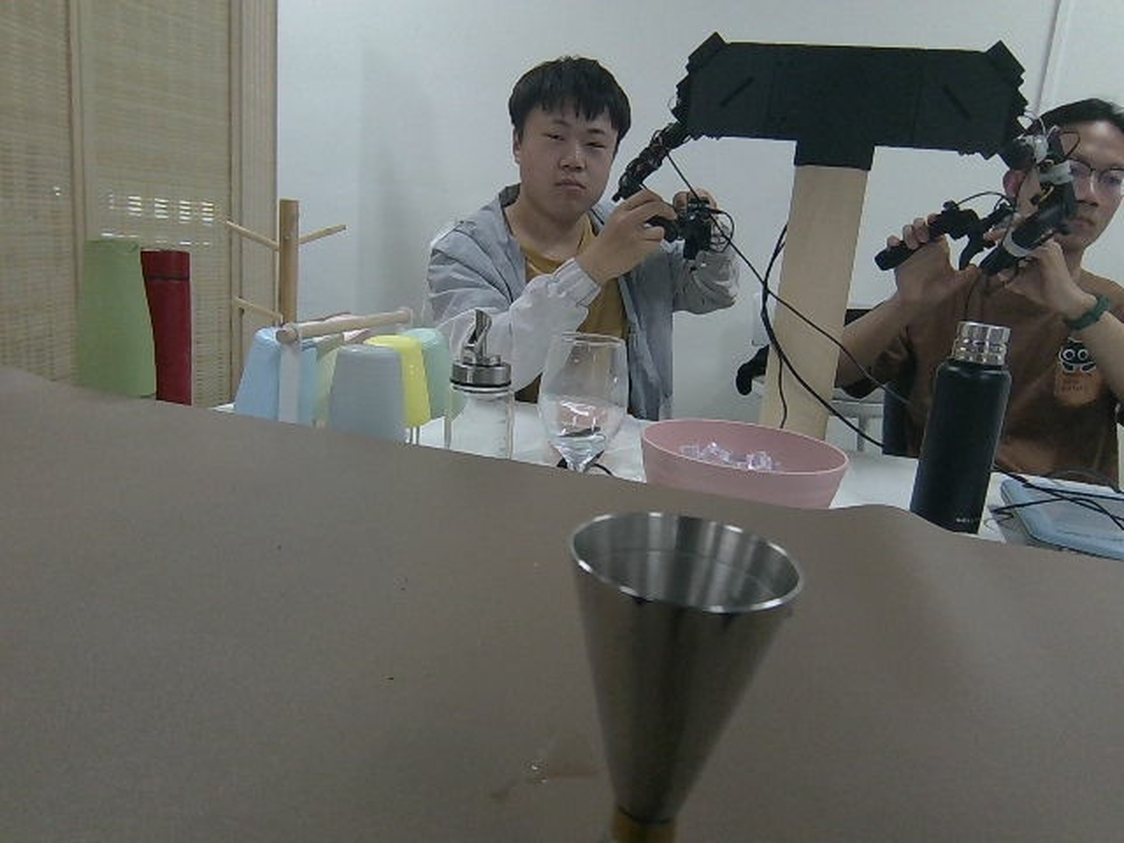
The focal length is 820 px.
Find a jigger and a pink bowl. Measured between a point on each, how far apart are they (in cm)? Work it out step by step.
Jigger: pixel (661, 694), depth ≈ 15.5 cm
Pink bowl: pixel (821, 475), depth ≈ 70.9 cm
Gap in the image plane ≈ 20.6 cm
Depth gap = 70.9 - 15.5 = 55.4 cm
Distance = √(gap in the image plane² + depth gap²) = √(20.6² + 55.4²) = 59.1 cm
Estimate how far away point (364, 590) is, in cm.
39.6
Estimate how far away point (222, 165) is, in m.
1.819
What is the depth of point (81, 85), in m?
1.442
